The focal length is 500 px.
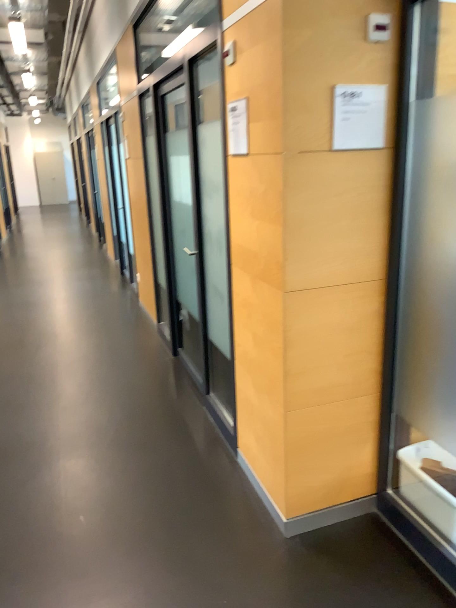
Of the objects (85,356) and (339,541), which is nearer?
(339,541)

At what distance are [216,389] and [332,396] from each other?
4.28 ft

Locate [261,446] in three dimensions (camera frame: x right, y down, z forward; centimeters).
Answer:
(16, 70, 236)

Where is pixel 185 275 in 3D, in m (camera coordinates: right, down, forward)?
(-0.31, -0.16, 3.70)

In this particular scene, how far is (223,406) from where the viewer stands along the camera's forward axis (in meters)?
3.11

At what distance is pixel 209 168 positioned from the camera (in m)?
2.80

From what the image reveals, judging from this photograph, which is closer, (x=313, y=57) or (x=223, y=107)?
(x=313, y=57)

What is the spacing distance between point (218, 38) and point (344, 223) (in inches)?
44.7

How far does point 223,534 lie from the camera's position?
7.08 ft

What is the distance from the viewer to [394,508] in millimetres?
2168

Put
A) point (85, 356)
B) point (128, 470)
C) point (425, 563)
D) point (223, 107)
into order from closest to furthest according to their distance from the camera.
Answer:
point (425, 563), point (223, 107), point (128, 470), point (85, 356)

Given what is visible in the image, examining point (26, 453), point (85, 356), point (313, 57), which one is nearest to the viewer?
point (313, 57)

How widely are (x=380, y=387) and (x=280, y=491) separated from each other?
63cm

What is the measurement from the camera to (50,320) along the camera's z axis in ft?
16.2

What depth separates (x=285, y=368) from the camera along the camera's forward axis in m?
2.03

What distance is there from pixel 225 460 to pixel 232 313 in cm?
79

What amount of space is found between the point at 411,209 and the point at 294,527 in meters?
1.41

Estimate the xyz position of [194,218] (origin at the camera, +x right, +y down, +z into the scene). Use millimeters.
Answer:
(-201, -490, 3137)

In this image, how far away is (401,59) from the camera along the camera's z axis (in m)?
1.77

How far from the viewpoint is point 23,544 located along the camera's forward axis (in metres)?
2.14

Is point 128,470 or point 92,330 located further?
point 92,330

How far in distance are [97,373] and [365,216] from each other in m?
2.58

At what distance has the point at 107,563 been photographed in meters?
2.03
